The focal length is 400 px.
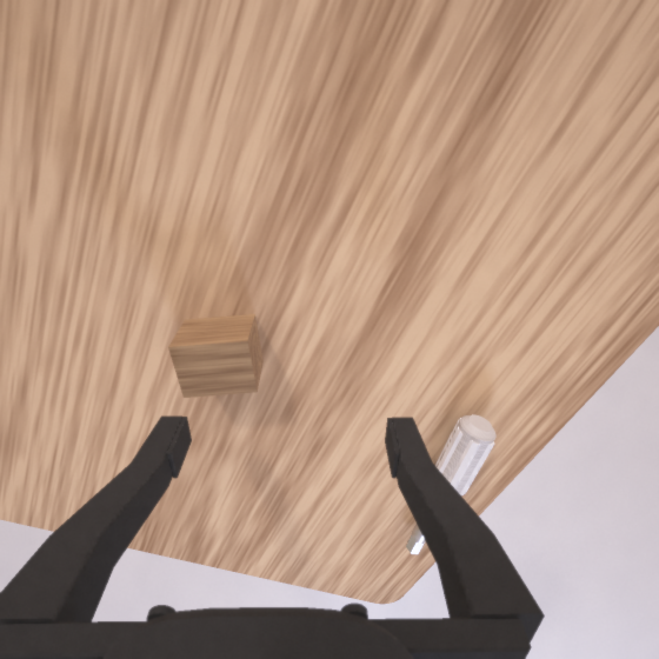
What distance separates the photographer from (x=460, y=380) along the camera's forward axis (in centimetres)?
17.6

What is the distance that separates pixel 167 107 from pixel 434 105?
0.08m

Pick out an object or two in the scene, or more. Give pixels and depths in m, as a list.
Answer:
- screwdriver (460, 460): 0.178 m
- block (218, 355): 0.141 m

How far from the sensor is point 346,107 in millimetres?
125

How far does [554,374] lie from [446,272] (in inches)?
2.89

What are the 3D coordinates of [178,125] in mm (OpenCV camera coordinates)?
(-47, -64, 125)

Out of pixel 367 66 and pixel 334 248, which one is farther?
pixel 334 248

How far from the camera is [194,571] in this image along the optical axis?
0.775ft

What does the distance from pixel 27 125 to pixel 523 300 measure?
18.1cm

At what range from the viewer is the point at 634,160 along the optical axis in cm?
13.5

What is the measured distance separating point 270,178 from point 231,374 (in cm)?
7.0

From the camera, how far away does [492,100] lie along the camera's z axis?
12.5cm

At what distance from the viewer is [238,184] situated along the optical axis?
0.440 feet

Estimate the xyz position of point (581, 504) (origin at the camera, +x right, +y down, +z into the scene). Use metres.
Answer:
(0.139, 0.096, 0.220)

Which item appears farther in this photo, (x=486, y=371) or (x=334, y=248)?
(x=486, y=371)

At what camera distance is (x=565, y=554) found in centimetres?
24.2

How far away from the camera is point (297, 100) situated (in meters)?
0.12

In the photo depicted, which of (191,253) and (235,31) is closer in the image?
(235,31)
